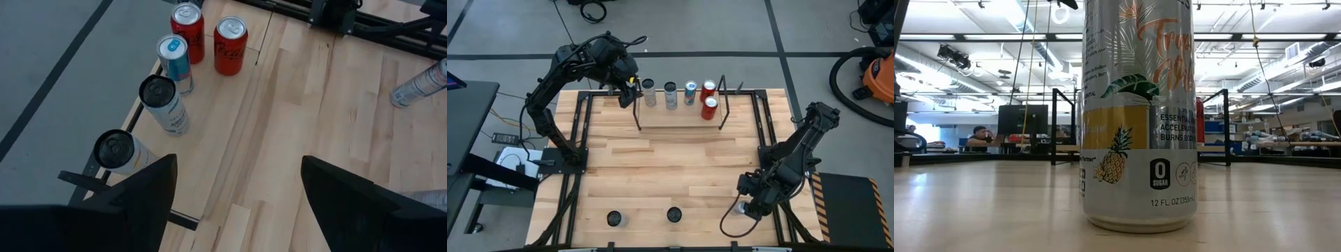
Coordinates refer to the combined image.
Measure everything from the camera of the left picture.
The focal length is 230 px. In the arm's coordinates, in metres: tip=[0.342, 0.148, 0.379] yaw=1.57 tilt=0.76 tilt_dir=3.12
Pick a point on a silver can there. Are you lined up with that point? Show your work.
Silver can there: pixel (114, 151)
Where the gripper would land, going straight down: (228, 213)
Offset right in the image: about -0.154 m
Offset up in the image: about 0.066 m
Image right, in the arm's axes = (cos(yaw), sin(yaw)) = (cos(1.57), sin(1.57)) = (0.001, 1.000)
Image up, in the arm's axes = (-sin(yaw), cos(yaw)) = (-1.000, 0.001)
Move = offset right * image right + offset up * image up = -0.154 * (0.001, 1.000) + 0.066 * (-1.000, 0.001) = (-0.066, -0.154) m
Target = tip + move = (0.342, 0.148) + (-0.066, -0.154) = (0.276, -0.006) m
Distance to move = sqrt((-0.066)^2 + (-0.154)^2) = 0.168 m
Lined up (within 0.02 m)? 0.168 >= 0.02, so no
